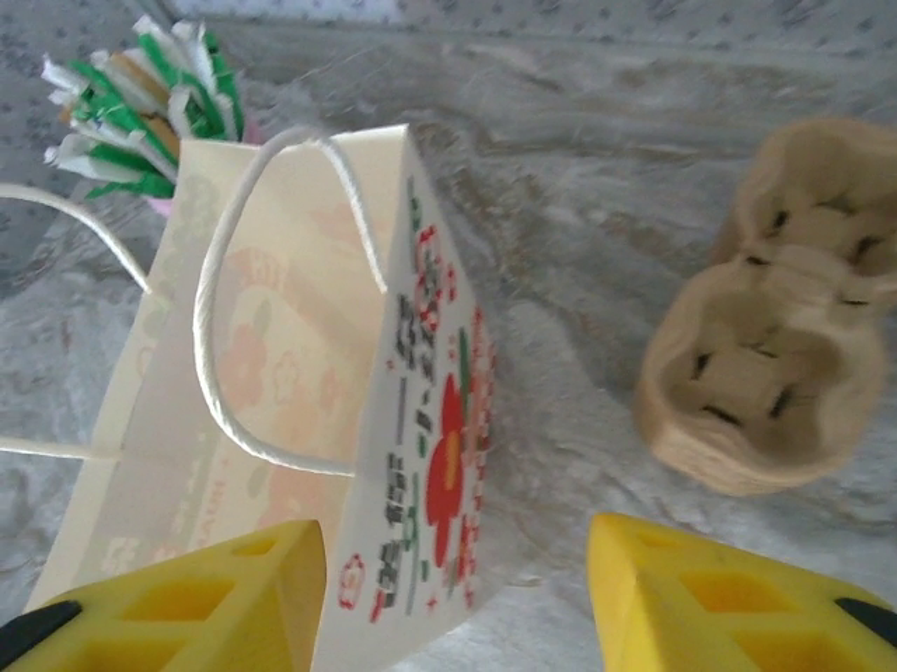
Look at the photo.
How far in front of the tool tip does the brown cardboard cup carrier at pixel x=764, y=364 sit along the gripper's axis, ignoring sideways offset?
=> 8.2 inches
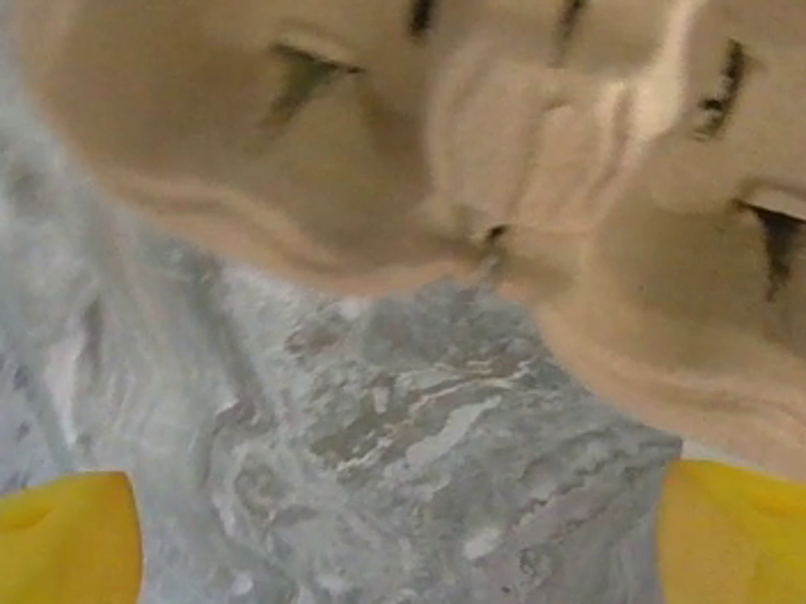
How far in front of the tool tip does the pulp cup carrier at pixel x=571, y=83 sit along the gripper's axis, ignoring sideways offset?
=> 2.6 inches
